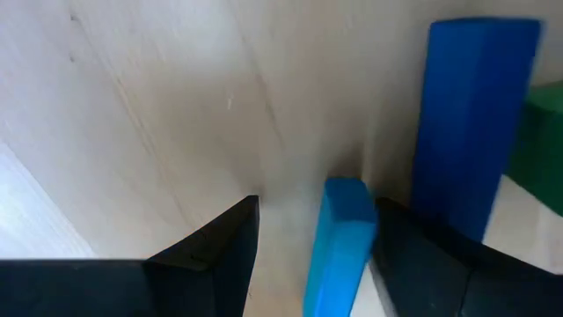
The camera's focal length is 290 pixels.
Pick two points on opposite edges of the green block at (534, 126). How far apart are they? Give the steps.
Physical span: about 3.4 cm
Opposite edges: (534, 87), (534, 195)
Span in the image = 195 - 87 = 108 px
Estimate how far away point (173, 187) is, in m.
0.108
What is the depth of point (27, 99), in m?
0.092
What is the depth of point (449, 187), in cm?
8.6
